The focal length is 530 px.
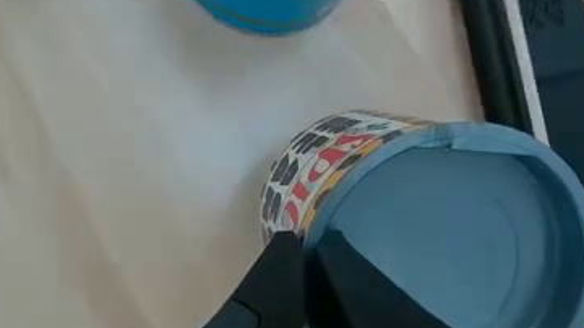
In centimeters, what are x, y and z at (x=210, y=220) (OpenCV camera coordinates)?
(-2.8, 1.9, 17.8)

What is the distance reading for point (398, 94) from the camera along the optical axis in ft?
0.641

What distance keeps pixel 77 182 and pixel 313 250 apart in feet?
0.343

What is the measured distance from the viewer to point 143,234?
172 mm

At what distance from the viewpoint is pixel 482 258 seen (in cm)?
12.6

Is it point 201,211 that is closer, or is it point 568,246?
point 568,246

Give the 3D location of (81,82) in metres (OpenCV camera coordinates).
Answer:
(-0.070, -0.027, 0.172)

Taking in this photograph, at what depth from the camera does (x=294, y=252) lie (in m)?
0.092

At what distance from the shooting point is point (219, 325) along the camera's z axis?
0.215 ft

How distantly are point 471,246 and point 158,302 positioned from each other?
3.82 inches

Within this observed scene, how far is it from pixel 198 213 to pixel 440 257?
3.32 inches

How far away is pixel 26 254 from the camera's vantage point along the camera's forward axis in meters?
0.163

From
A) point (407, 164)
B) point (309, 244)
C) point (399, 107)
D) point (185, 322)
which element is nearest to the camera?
point (309, 244)

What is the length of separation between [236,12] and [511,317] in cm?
11.8

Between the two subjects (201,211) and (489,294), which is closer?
(489,294)

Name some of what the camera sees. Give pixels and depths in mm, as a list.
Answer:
- pale-blue lid (451, 237): 125 mm
- shelf board (44, 164): 167 mm

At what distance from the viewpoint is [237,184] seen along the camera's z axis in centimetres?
18.2

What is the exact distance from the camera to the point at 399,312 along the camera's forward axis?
7.1 cm
